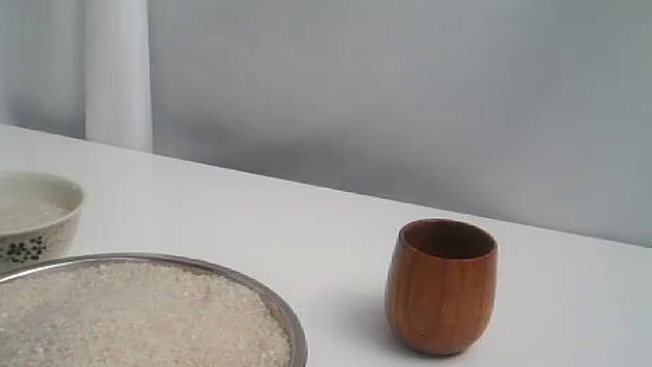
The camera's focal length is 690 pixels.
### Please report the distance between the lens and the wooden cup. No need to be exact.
44 cm

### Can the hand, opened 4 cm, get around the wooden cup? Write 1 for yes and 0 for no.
0

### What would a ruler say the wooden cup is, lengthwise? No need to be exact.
10 cm

